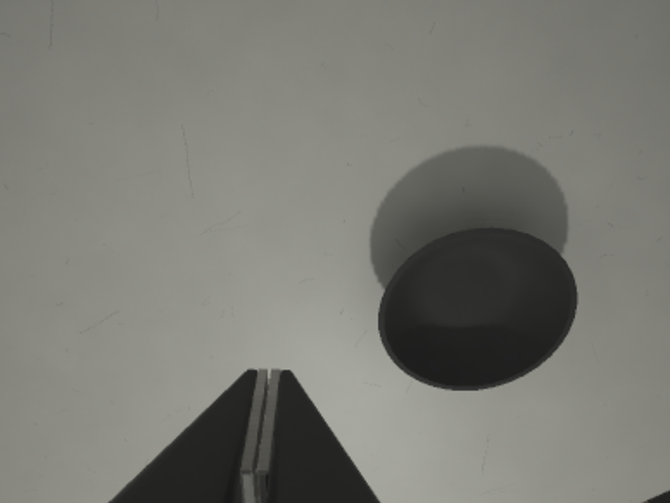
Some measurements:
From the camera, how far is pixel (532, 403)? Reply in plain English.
The camera is separated from pixel (532, 403) by 12.0 inches.
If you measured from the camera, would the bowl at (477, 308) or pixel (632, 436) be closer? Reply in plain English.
For the bowl at (477, 308) versus pixel (632, 436), closer to the camera is the bowl at (477, 308).
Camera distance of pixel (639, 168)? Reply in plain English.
The camera sees pixel (639, 168) at a depth of 9.3 inches.
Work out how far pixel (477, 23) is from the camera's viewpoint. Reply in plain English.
The estimated depth of pixel (477, 23) from the camera is 7.9 inches.
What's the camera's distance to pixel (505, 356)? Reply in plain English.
The estimated depth of pixel (505, 356) from the camera is 10.4 inches.
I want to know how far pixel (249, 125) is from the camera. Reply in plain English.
The photo places pixel (249, 125) at a depth of 8.5 inches.
